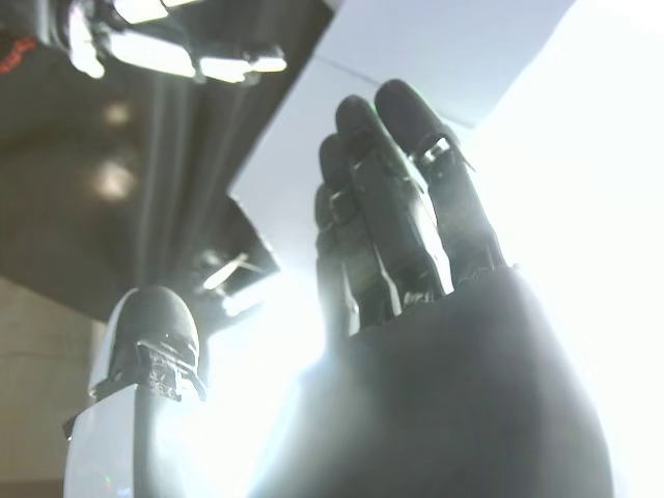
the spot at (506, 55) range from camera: 166 mm.
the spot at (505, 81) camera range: 164 mm.
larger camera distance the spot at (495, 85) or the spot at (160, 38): The spot at (160, 38).
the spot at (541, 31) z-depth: 159 mm.
